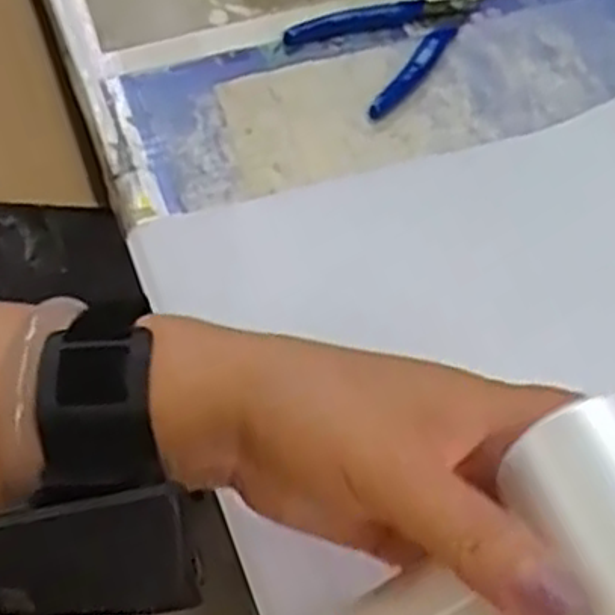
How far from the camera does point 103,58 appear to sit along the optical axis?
51.5 cm

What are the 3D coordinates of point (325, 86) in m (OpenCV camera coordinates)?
(0.010, -0.123, 0.518)

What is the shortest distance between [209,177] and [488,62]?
0.182 meters

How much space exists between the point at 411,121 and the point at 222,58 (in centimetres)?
11.3

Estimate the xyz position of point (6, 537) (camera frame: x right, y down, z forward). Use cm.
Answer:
(-9.1, 6.9, 29.1)

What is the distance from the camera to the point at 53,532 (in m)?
0.288

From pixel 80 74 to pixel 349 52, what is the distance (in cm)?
15.5

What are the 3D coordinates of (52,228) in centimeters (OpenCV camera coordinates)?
(-13.2, -4.1, 48.1)

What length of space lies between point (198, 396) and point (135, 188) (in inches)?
7.66

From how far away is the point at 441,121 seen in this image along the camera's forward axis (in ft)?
1.671

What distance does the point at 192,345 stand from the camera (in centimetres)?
30.2

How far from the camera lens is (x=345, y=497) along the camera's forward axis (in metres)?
0.286

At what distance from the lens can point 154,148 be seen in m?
0.478

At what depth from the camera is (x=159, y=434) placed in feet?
0.975

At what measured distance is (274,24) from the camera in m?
0.546

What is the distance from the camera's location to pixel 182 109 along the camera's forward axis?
49.0 cm
